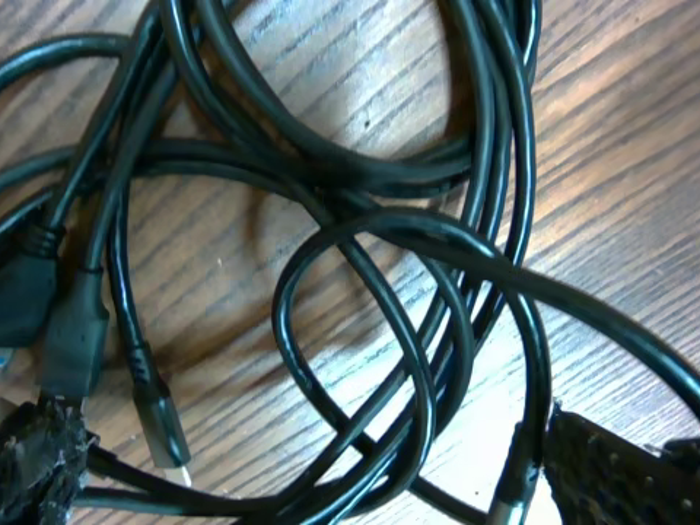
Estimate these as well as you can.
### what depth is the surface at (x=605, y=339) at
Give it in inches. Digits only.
6.5

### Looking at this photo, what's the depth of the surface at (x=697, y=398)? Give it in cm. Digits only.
7.7

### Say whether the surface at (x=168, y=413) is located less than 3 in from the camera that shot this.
no

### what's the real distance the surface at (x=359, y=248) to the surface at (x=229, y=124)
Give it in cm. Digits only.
4.2

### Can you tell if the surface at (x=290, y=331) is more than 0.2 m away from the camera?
no

